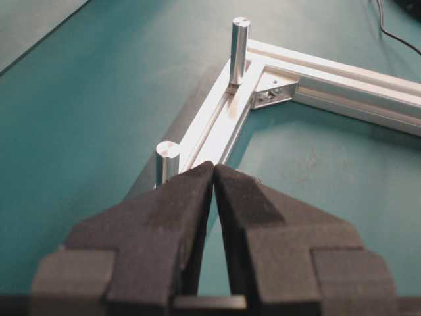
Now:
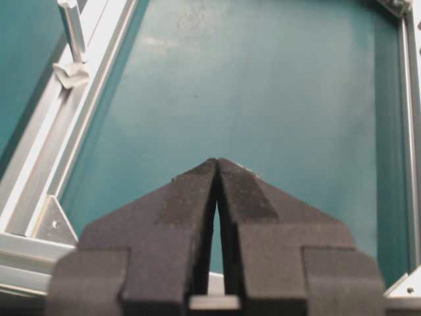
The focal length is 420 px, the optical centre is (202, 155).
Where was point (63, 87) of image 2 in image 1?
hidden
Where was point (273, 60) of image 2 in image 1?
[408, 237]
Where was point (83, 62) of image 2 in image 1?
hidden
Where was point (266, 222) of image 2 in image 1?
on the gripper
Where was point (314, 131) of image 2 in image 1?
out of view
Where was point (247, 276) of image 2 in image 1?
on the gripper
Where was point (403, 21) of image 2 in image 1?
out of view
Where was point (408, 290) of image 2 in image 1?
out of view
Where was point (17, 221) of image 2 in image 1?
out of view
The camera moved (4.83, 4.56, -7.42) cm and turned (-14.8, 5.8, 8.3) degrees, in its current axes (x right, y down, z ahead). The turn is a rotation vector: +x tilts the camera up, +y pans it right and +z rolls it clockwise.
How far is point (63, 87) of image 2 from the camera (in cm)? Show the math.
Same point in image 1: hidden, so can't triangulate
Depth by eye ≈ 31.2 cm
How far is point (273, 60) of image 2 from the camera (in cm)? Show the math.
Same point in image 1: (408, 237)
Lens distortion: small
Corrected for the turn = (408, 237) rotated by (14.8, -5.8, -8.3) degrees = (358, 101)
Parallax in x = 358 − 273 = 85 px
Pixels from centre = 358 − 202 = 156 px
Depth = (focal length × move right − pixels from centre × move ahead) / parallax = (420 × 4.83 − 156 × (-7.42)) / 85 = (2028.6 − (-1157.52)) / 85 = 3186.12 / 85 = 37.5 cm
